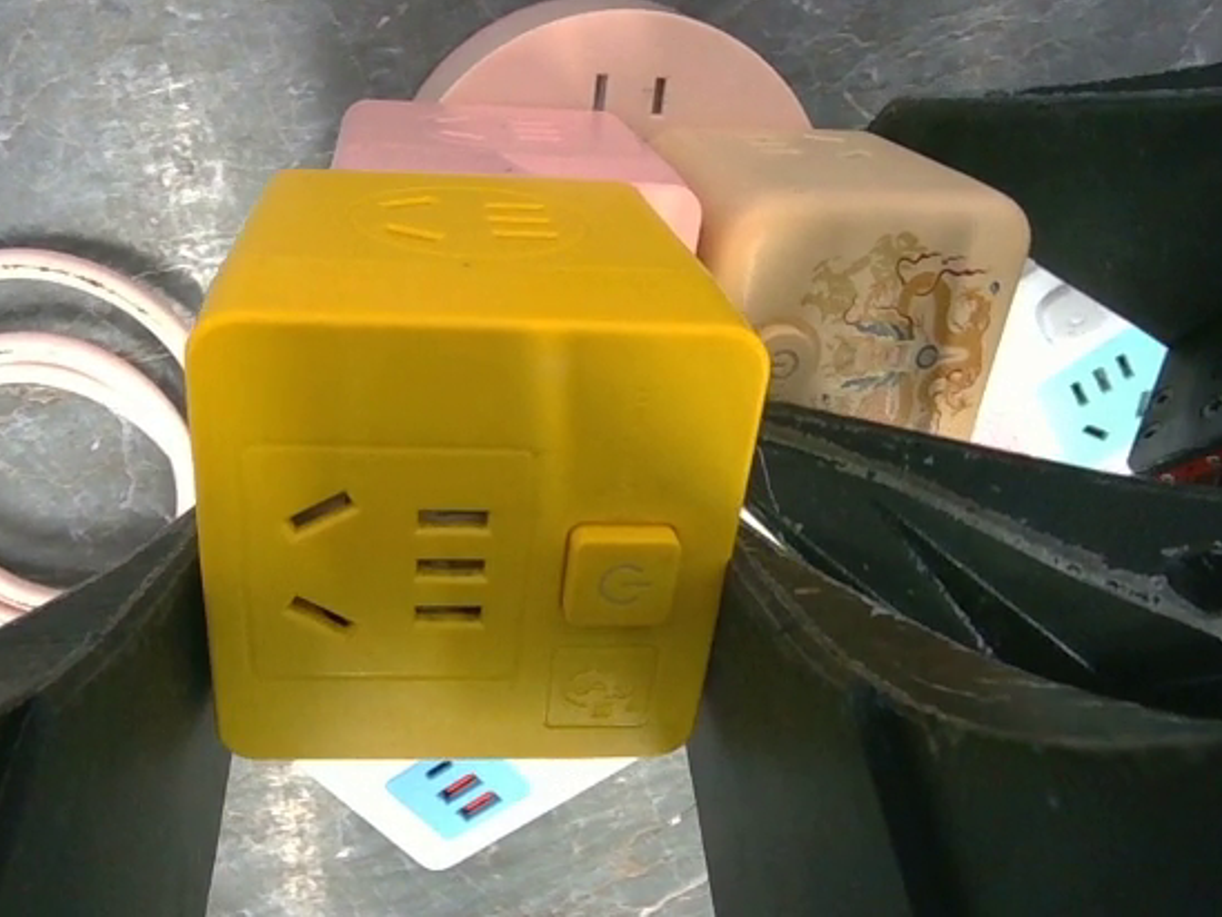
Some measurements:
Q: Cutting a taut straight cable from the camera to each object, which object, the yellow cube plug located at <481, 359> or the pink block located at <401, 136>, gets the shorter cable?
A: the yellow cube plug
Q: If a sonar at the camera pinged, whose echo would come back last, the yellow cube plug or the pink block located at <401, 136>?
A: the pink block
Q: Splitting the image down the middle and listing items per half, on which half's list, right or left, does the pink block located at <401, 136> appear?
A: left
